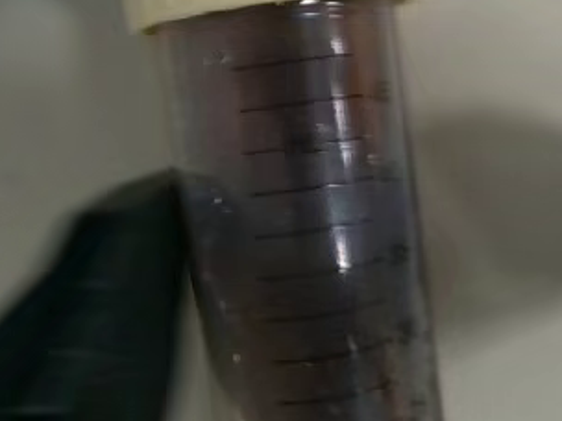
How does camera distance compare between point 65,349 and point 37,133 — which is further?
point 37,133

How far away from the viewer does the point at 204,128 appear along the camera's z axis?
84 millimetres

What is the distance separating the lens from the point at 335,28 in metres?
0.082

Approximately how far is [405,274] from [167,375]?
0.030 metres

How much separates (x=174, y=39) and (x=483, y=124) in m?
0.047

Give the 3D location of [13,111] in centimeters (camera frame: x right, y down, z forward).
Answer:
(-4.0, -1.5, 11.2)

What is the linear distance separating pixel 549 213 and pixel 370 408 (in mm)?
42

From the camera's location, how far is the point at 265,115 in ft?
0.264

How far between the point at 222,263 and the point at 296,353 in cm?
1.3

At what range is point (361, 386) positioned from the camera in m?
0.085

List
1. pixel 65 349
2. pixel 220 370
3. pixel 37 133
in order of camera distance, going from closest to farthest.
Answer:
pixel 65 349, pixel 220 370, pixel 37 133

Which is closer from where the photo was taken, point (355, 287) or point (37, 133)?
point (355, 287)

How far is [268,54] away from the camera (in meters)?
0.080

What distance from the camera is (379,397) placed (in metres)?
0.085

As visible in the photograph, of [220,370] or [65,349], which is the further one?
[220,370]

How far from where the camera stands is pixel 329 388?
3.32 inches

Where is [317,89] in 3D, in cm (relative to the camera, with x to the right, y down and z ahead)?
(0.4, -1.3, 8.1)

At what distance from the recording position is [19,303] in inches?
2.83

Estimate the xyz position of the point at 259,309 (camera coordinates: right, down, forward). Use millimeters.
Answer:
(-2, 11, 85)

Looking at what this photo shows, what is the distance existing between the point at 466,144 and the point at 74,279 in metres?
0.059

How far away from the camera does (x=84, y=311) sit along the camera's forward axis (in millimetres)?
70

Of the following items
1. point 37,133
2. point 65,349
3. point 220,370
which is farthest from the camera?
point 37,133
